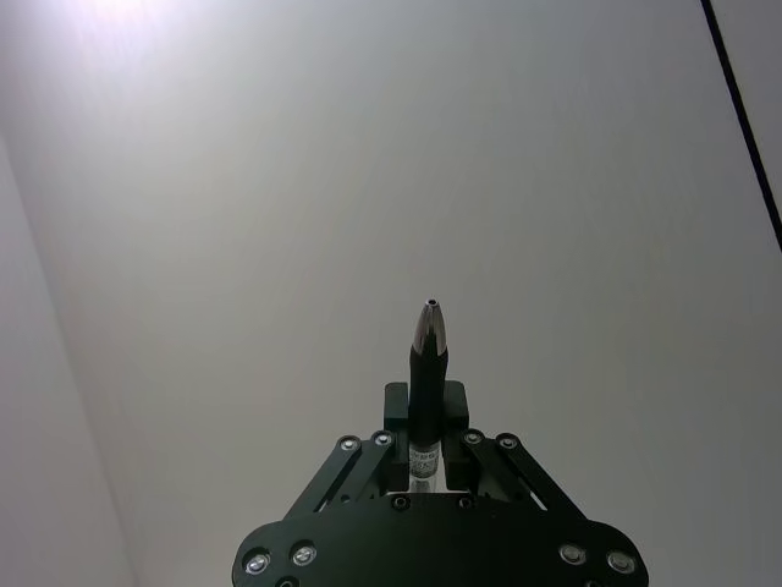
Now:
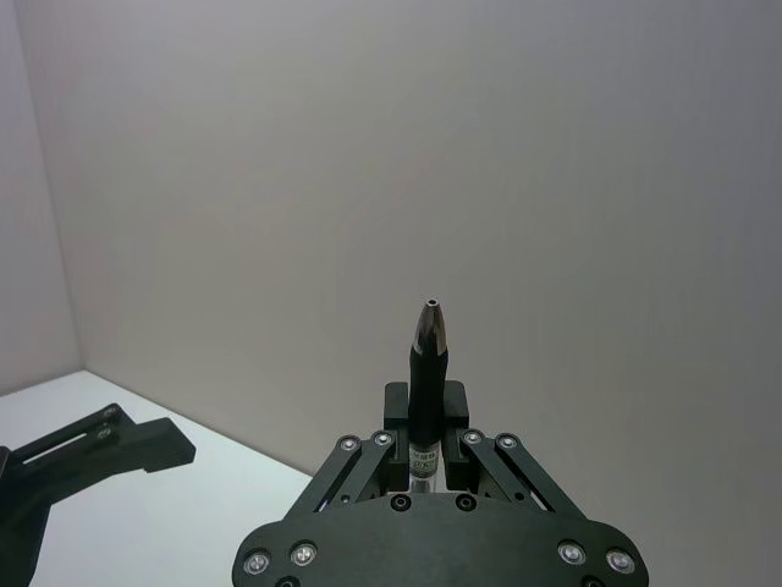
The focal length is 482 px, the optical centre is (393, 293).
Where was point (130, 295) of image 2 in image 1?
[172, 509]
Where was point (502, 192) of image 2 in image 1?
[454, 348]
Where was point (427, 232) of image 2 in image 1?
hidden
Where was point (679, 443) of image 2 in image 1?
[684, 533]
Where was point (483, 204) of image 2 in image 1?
hidden
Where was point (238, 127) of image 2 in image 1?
[236, 342]
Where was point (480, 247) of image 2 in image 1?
hidden
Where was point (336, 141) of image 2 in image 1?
[314, 336]
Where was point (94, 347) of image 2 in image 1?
[148, 570]
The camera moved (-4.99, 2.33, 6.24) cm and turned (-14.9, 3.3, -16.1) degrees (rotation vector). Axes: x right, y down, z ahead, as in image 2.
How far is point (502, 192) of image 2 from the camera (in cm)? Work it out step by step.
Match in image 1: (454, 348)
Lens distortion: small
Without the rotation = (454, 348) rotated by (14.9, -3.3, 16.1) degrees = (426, 234)
Parallax in x = 426 − 502 = -76 px
Pixels from centre = 426 − 393 = 33 px
Depth = (focal length × move right − pixels from centre × move ahead) ÷ parallax = (482 × (-4.99) − 33 × 6.24) ÷ (-76) = (-2405.18 − 205.92) ÷ (-76) = -2611.1 ÷ (-76) = 34.4 cm
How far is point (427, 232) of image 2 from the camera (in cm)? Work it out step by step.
Match in image 1: hidden, so can't triangulate
Estimated depth ≈ 38.6 cm
